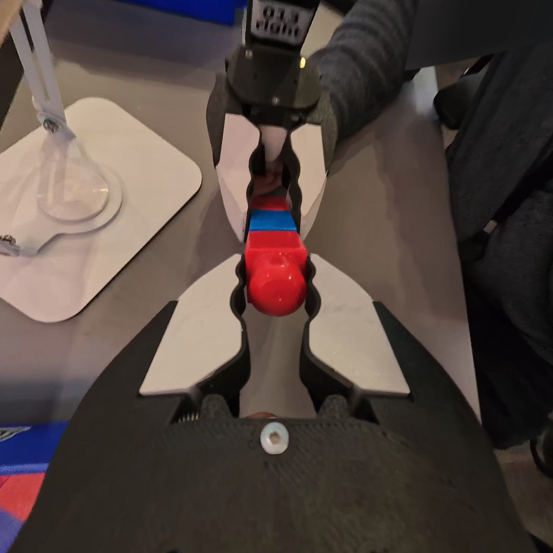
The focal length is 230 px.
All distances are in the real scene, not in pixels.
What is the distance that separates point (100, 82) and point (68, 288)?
0.25 m

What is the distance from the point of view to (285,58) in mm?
179

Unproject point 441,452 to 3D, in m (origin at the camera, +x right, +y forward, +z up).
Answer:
(0.036, 0.050, -0.038)

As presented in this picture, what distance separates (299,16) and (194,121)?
18.8cm

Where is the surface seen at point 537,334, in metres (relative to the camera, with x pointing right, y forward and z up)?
(0.368, 0.327, -0.082)

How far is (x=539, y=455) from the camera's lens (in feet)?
3.54

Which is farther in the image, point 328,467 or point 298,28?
point 298,28

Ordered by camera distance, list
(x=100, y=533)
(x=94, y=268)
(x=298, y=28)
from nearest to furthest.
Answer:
1. (x=100, y=533)
2. (x=298, y=28)
3. (x=94, y=268)

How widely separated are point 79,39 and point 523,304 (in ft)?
2.15

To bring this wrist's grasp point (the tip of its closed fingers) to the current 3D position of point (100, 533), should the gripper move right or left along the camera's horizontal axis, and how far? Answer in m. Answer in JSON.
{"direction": "left", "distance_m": 0.028}

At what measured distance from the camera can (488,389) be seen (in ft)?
1.13

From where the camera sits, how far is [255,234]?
0.440 feet

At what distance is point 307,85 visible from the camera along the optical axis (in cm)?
17.8

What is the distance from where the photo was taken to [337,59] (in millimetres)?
268

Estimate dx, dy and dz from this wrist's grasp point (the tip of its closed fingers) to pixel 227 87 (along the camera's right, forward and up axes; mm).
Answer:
(-36, 29, 129)

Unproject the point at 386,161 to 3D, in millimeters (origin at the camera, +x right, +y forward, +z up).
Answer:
(163, 345, 171)

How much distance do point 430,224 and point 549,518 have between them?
5.552 feet

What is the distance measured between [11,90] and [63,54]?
74 millimetres

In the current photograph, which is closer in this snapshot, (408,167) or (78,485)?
(78,485)

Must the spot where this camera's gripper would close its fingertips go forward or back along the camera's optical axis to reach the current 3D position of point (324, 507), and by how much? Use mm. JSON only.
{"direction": "back", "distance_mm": 102}

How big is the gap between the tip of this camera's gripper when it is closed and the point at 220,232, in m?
0.15

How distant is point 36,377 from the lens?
208 millimetres

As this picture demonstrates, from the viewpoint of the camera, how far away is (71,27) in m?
0.29

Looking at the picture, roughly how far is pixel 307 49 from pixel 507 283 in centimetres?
44.5

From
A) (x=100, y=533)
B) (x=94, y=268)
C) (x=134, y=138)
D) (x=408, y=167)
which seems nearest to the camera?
(x=100, y=533)

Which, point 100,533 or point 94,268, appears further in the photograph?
point 94,268

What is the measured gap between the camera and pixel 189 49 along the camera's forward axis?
12.51 inches
